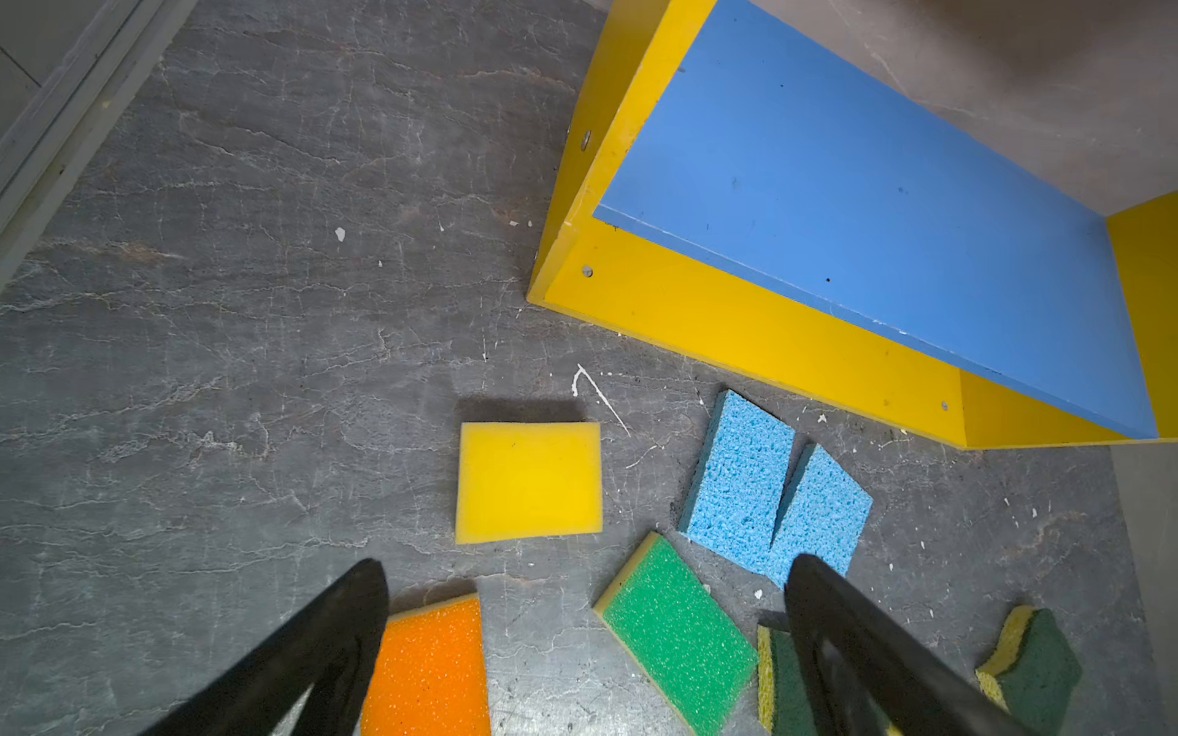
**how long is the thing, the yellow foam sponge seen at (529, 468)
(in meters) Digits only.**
0.096

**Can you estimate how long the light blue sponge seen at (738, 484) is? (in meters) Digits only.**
0.120

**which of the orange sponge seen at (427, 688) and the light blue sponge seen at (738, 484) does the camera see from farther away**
light blue sponge

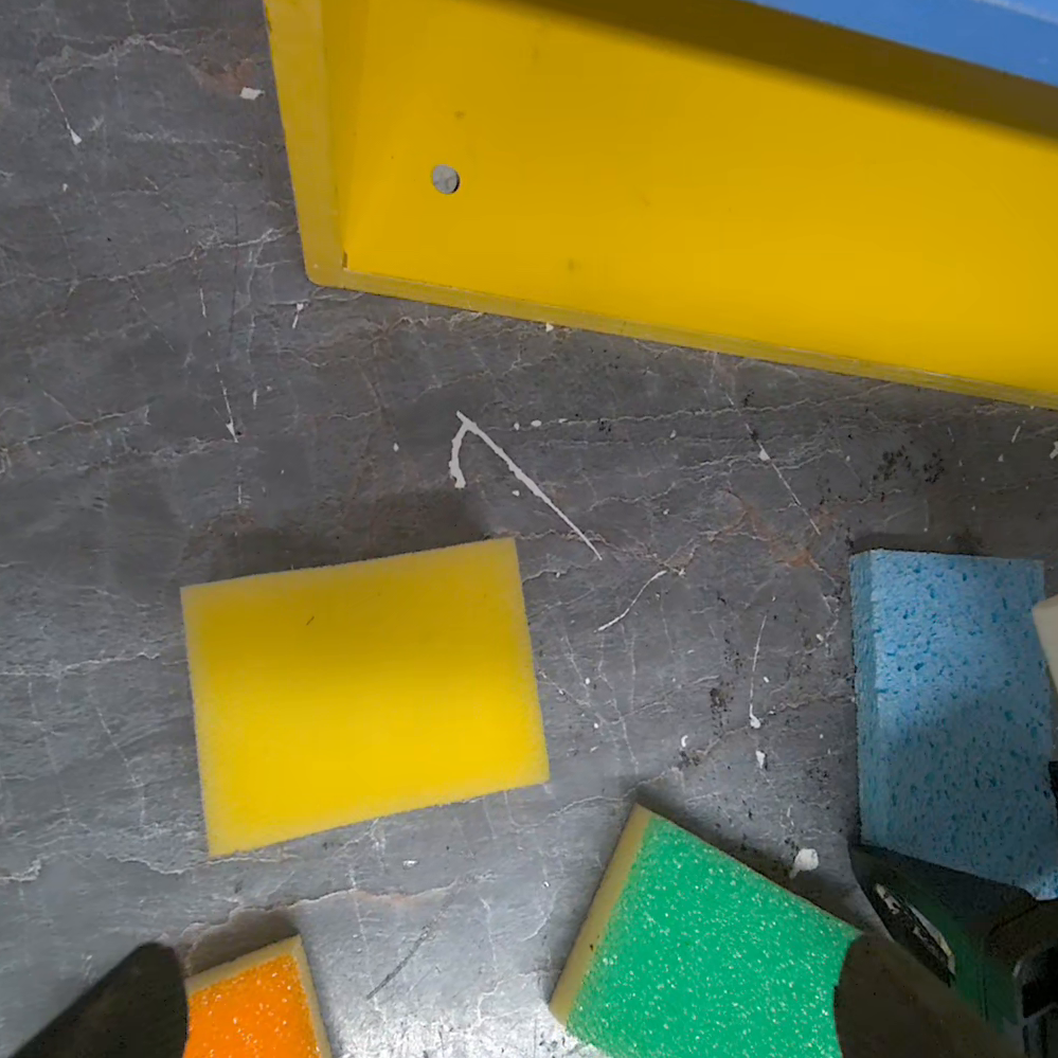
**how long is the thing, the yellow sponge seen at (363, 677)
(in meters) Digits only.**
0.097

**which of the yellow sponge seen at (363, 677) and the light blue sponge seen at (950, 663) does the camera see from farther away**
light blue sponge

